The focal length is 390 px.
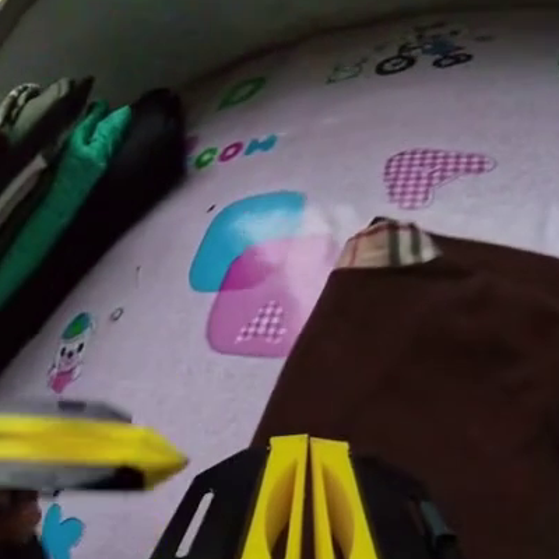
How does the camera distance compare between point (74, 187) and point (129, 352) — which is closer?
point (129, 352)

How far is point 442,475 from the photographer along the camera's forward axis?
220 millimetres

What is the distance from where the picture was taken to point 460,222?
1.137ft

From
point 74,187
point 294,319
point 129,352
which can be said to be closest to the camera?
point 294,319

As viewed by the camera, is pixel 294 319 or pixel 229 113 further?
pixel 229 113

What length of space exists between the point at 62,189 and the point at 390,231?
0.524 m

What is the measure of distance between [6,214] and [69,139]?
15.4 centimetres

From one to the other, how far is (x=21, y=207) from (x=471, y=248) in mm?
644

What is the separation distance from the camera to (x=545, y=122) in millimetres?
375

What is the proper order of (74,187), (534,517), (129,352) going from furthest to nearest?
(74,187) > (129,352) > (534,517)

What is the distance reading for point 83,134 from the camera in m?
0.635

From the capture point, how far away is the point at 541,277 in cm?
27.2

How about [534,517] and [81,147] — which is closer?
[534,517]

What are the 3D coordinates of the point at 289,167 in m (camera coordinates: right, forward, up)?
(0.012, 0.529, 0.149)

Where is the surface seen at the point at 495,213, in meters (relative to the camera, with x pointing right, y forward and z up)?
(0.190, 0.335, 0.073)

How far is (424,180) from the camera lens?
40.0cm

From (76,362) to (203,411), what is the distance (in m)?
0.302

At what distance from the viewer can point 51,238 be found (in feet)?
2.085

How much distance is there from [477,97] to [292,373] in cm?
40.8

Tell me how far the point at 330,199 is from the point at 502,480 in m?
0.338

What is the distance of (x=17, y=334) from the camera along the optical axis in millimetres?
691

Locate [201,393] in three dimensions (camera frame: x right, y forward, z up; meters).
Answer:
(-0.080, 0.381, -0.110)

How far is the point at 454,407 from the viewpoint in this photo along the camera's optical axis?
241 millimetres
